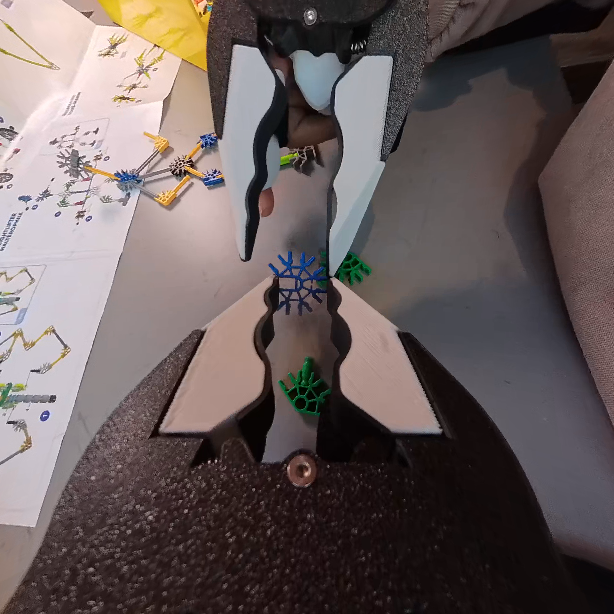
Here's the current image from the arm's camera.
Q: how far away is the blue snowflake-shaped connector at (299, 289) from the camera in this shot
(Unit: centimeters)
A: ~14.8 centimeters
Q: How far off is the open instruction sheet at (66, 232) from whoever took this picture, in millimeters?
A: ~236 millimeters
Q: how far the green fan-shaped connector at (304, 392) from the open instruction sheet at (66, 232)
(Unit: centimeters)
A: ~26.1 centimeters
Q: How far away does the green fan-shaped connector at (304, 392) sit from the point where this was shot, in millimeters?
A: ~158 millimeters
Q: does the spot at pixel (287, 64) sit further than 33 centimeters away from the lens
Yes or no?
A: no
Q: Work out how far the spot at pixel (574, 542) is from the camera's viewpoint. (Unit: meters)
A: ~0.117 meters
